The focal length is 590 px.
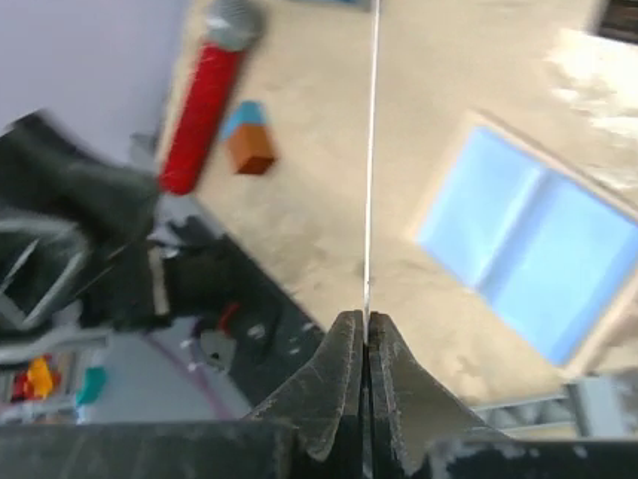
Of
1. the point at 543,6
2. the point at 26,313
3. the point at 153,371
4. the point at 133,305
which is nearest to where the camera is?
the point at 26,313

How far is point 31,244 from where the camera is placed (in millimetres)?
301

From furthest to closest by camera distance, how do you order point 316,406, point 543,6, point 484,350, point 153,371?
point 153,371 → point 484,350 → point 543,6 → point 316,406

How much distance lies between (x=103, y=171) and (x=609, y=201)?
27.4 centimetres

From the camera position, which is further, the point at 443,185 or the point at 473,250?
the point at 443,185

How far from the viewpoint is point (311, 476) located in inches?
1.67

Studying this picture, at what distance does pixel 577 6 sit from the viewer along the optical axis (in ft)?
1.070

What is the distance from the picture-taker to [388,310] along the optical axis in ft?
1.472

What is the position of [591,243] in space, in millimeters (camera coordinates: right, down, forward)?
(154, 2, 318)

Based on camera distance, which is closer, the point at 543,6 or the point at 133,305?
the point at 543,6

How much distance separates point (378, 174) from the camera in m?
0.454

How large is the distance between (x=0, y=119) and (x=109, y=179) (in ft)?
1.541

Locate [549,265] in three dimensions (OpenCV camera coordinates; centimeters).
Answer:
(13.7, 1.5, 33.6)

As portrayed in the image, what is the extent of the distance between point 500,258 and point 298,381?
0.946 ft

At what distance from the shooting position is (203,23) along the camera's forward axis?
67.6 centimetres

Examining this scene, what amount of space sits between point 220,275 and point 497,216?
1.040ft

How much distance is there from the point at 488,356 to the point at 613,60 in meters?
0.195

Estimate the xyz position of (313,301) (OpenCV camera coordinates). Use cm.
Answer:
(-0.5, 5.5, 52.2)

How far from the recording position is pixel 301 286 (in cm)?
53.4

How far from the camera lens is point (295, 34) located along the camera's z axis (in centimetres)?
53.7

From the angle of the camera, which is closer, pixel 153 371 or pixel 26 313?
pixel 26 313

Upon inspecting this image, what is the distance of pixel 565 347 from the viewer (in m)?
0.331

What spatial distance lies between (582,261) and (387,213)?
0.162 metres
